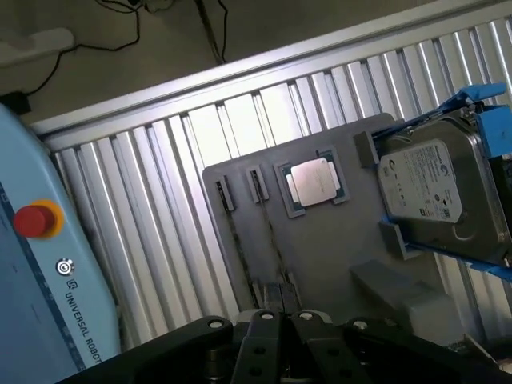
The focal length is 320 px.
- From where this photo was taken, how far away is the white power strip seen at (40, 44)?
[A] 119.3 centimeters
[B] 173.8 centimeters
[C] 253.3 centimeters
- A
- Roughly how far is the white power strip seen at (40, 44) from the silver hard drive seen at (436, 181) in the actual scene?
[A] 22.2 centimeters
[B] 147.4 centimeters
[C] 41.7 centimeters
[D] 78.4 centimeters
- B
